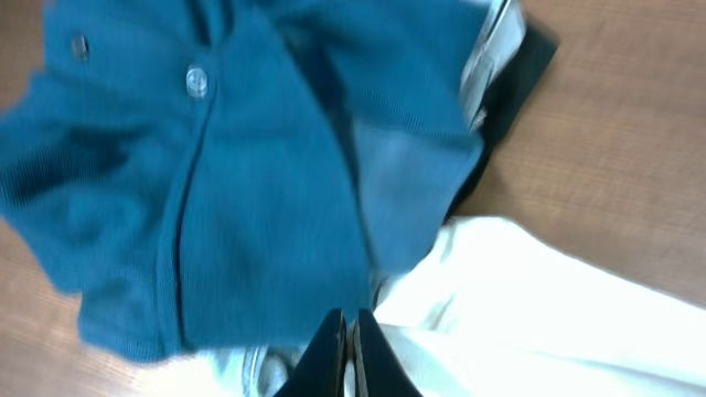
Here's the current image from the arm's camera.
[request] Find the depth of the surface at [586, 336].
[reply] Around 0.202 meters
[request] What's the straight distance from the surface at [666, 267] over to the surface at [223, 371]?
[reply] Around 0.268 meters
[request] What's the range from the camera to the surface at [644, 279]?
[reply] Around 0.219 meters
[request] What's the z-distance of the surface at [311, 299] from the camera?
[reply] Around 0.132 meters
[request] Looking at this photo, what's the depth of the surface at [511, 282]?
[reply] Around 0.205 meters
